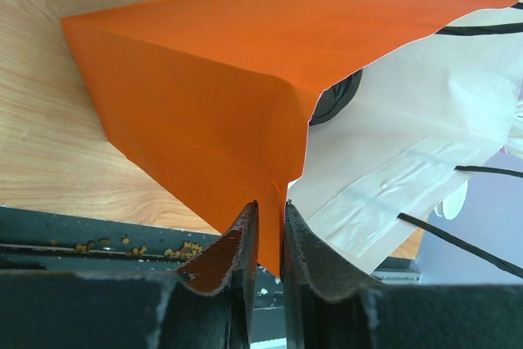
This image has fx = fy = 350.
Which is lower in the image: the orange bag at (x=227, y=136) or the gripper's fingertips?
the gripper's fingertips
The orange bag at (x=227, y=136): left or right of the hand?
left
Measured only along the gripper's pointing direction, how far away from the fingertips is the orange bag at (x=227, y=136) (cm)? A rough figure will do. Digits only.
3
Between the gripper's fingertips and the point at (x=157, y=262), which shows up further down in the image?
the point at (x=157, y=262)
